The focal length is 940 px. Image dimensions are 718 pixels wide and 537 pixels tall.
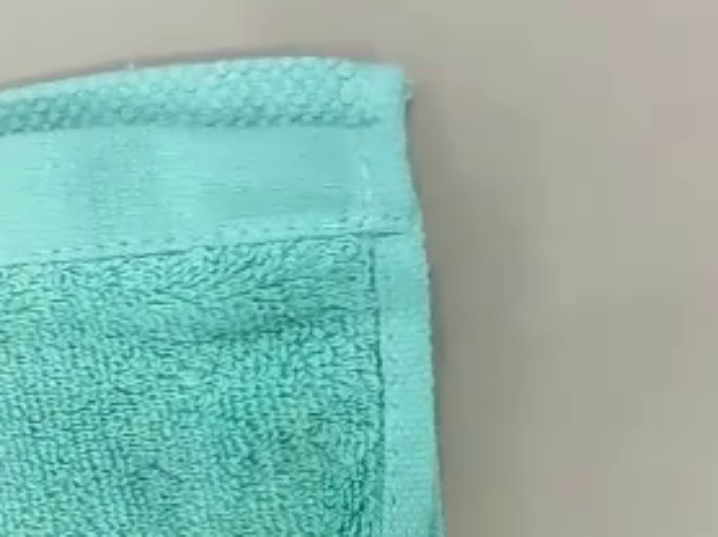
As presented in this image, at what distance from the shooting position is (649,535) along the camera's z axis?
15.5cm

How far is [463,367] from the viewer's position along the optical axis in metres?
0.150

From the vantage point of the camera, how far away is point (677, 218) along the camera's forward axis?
0.489ft

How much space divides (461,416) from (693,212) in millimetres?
52

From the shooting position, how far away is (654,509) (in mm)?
155

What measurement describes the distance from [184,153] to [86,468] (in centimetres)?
4.8

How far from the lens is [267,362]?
0.132 metres

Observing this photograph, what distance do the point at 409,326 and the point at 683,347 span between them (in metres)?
0.051

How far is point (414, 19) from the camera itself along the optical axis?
0.144 metres

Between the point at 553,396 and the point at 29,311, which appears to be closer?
the point at 29,311

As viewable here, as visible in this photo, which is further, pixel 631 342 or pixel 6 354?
pixel 631 342

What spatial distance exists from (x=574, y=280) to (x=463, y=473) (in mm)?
37

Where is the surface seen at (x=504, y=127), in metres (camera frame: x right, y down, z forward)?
(0.023, -0.022, 0.146)

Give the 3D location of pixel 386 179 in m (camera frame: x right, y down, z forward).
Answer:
(0.004, -0.013, 0.136)

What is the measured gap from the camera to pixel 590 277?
0.150m

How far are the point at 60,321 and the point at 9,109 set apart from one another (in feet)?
0.117

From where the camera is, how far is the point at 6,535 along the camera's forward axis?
13.3 centimetres

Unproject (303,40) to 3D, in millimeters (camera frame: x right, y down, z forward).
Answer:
(-8, -36, 143)

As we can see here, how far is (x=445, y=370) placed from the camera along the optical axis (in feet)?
0.493

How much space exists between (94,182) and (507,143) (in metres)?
0.064
